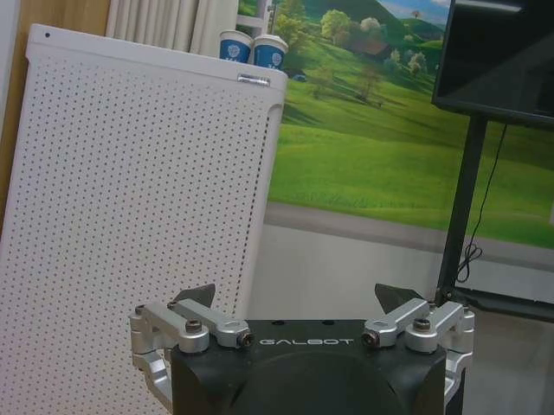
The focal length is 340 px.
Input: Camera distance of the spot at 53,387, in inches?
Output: 29 inches.
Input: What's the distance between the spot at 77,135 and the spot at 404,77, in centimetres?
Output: 107 centimetres.
